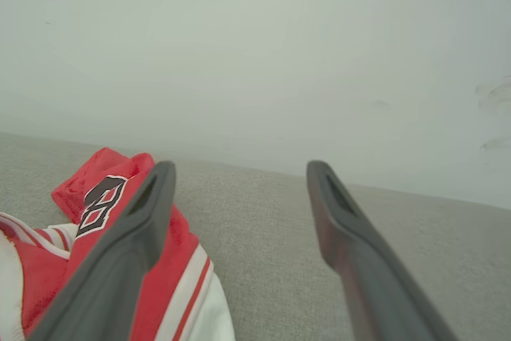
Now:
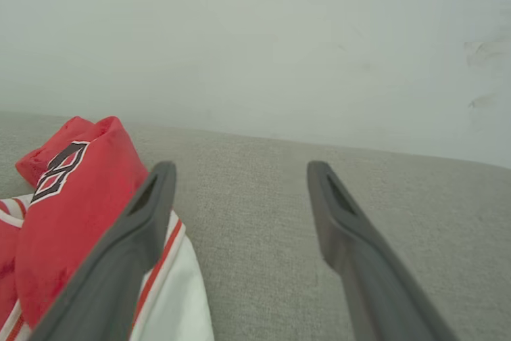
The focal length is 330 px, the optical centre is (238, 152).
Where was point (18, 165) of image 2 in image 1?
[54, 194]
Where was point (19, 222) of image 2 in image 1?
[66, 254]
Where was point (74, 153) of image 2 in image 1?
[113, 189]
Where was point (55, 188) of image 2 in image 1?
[98, 223]
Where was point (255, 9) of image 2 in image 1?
[275, 50]
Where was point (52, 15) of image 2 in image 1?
[83, 48]
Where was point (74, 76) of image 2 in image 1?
[100, 105]
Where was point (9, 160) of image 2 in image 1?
[42, 187]
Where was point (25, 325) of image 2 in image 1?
out of view
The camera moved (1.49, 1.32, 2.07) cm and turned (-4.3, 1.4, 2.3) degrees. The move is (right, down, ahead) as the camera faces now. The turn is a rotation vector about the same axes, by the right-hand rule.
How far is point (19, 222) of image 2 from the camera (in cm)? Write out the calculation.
Same point in image 1: (66, 254)
Lens distortion: small
Corrected for the turn = (66, 254) rotated by (4.3, -1.4, -2.3) degrees = (63, 235)
Shift in x = 63 − 19 = 44 px
Pixels from centre = 63 − 238 = -175 px
Depth = (focal length × move right − pixels from centre × move ahead) ÷ shift = (330 × 1.49 − (-175) × 2.07) ÷ 44 = (491.7 − (-362.25)) ÷ 44 = 853.95 ÷ 44 = 19.4 cm
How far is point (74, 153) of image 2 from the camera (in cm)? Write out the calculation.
Same point in image 1: (113, 189)
Lens distortion: small
Corrected for the turn = (113, 189) rotated by (4.3, -1.4, -2.3) degrees = (106, 169)
Shift in x = 106 − 74 = 32 px
Pixels from centre = 106 − 238 = -132 px
Depth = (focal length × move right − pixels from centre × move ahead) ÷ shift = (330 × 1.49 − (-132) × 2.07) ÷ 32 = (491.7 − (-273.24)) ÷ 32 = 764.94 ÷ 32 = 23.9 cm
